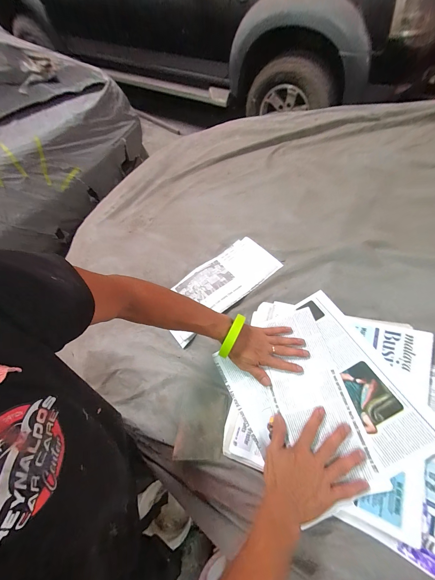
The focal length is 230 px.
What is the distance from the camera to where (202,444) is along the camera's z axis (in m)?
0.46

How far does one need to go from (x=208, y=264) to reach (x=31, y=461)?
1.777 feet

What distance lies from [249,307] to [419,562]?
1.556 feet

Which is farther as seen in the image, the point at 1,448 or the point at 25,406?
the point at 25,406

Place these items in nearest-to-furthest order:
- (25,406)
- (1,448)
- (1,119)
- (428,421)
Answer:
(1,448) < (25,406) < (428,421) < (1,119)

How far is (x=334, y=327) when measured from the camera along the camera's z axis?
0.48 m

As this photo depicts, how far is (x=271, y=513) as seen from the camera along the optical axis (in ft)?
1.05

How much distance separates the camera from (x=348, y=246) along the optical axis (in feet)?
1.93

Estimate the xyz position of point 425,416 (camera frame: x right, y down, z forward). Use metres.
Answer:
(0.343, 0.208, 0.380)

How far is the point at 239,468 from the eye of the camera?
0.43m

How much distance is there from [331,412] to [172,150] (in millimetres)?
1194

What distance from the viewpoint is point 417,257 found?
529 millimetres

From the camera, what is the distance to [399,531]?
33.8 centimetres

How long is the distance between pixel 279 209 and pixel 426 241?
383 mm

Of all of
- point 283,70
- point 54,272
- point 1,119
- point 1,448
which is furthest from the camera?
point 283,70

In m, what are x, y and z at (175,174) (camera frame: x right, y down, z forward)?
(-0.180, -0.502, 1.001)

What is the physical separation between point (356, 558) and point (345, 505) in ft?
0.24

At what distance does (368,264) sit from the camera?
0.56m

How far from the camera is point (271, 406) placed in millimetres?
445

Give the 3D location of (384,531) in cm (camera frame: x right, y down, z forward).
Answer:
(25.1, 36.3, 34.7)

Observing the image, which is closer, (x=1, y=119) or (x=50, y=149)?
(x=1, y=119)

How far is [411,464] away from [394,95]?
88.76 inches

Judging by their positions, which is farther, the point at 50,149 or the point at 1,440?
the point at 50,149
